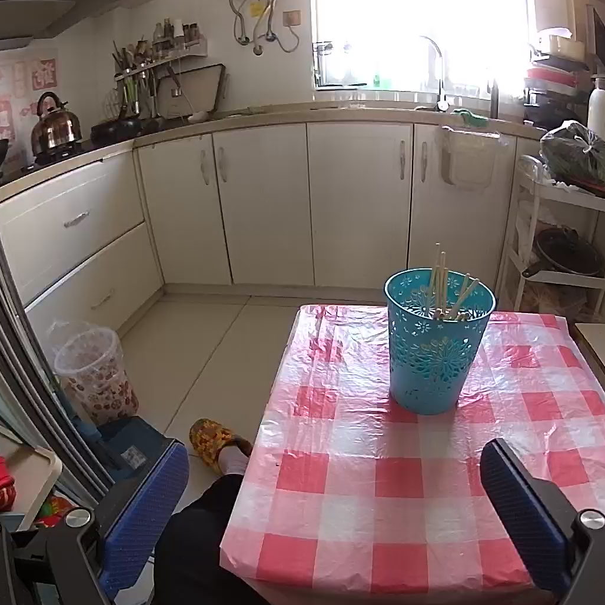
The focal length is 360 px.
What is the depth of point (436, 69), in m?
1.343
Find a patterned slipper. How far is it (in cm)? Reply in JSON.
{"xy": [209, 436], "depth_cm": 85.3}
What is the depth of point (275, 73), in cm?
141.5
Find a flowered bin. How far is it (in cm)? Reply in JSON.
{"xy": [431, 352], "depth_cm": 39.8}
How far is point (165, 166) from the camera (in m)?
1.245
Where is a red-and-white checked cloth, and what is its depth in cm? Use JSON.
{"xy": [365, 524], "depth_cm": 34.0}
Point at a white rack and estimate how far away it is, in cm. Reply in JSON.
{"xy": [604, 227], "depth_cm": 98.7}
